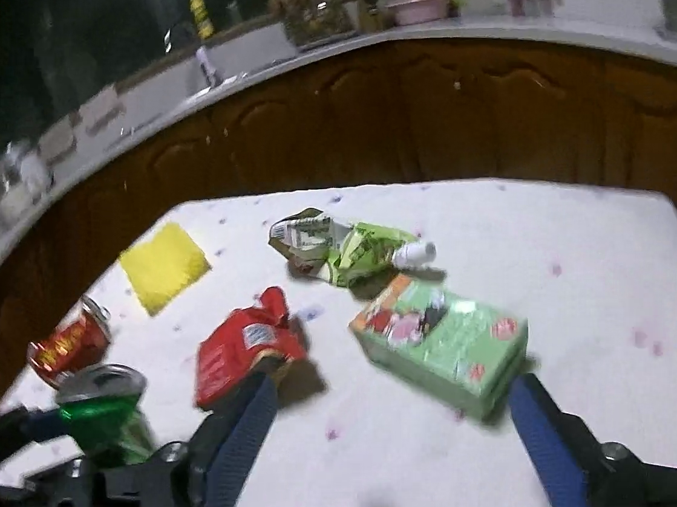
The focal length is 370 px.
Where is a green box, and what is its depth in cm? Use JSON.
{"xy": [454, 347], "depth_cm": 17.9}
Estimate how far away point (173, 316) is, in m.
0.305
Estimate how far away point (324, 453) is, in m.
0.180
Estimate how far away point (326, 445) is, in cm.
18.3
